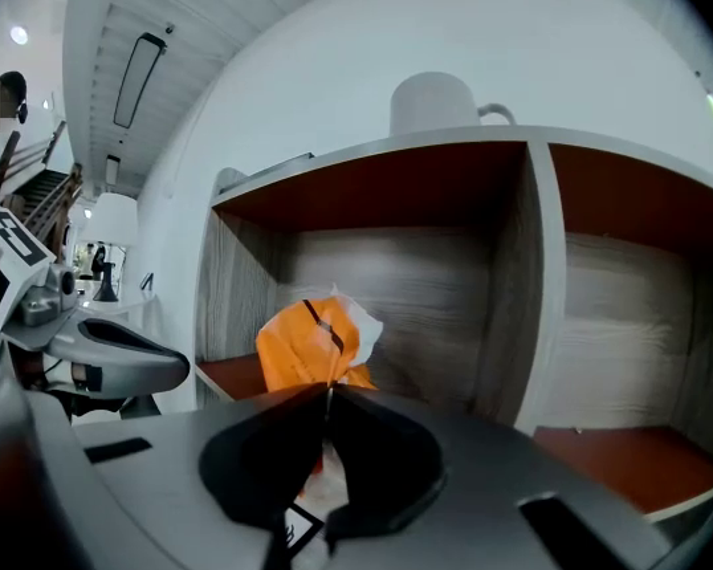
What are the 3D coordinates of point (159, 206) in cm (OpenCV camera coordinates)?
(-126.8, -53.2, 90.7)

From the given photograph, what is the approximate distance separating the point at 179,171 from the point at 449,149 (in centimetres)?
130.1

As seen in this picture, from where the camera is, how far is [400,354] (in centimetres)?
22.5

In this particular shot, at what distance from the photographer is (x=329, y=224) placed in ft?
0.851

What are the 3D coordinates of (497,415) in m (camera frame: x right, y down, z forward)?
(0.089, 0.079, 0.098)

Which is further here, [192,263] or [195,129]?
[195,129]

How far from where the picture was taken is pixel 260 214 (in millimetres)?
228

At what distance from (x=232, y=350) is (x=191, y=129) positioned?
1.460 metres

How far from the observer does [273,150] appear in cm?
36.4

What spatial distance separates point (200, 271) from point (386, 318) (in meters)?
0.233

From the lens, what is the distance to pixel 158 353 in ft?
0.349

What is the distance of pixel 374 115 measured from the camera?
26.2cm

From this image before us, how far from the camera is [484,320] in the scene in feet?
0.626

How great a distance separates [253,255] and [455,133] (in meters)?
0.276

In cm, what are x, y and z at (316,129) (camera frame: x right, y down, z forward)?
(-6.9, -29.0, 31.4)

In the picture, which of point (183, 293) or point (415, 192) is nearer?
point (415, 192)

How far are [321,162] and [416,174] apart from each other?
67 mm

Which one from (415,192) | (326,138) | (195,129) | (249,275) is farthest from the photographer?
(195,129)

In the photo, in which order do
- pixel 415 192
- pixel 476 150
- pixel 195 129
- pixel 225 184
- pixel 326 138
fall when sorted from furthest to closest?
pixel 195 129, pixel 326 138, pixel 225 184, pixel 415 192, pixel 476 150

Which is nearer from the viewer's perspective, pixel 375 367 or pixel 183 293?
pixel 375 367

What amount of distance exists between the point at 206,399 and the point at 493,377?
326mm

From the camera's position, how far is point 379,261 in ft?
0.812

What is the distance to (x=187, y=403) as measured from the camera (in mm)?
503
